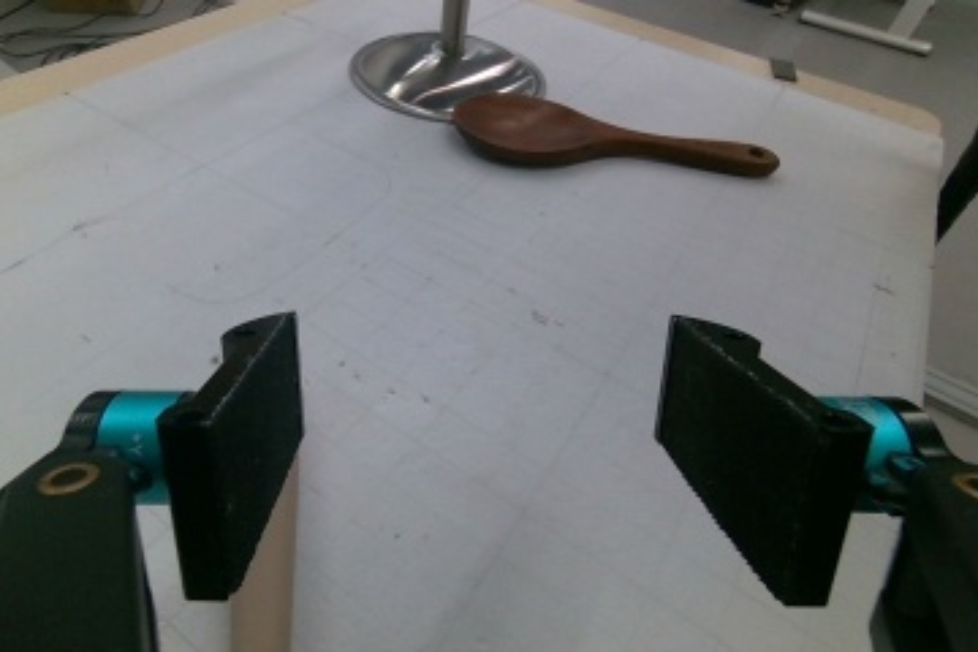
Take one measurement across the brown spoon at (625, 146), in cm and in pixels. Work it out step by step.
Physical size ≈ 21.1 cm
Edge pixels: (452, 118), (771, 171)
Size in pixels = √((771 - 452)² + (171 - 118)²) = 323 px
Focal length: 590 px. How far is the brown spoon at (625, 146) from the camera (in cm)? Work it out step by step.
Distance = focal length × physical size / size in pixels = 590 × 21.1 / 323 = 38.5 cm
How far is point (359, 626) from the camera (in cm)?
18.3
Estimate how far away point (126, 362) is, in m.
0.24
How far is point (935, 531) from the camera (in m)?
0.06
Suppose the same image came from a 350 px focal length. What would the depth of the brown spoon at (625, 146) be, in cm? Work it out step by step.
Distance = focal length × physical size / size in pixels = 350 × 21.1 / 323 = 22.9 cm
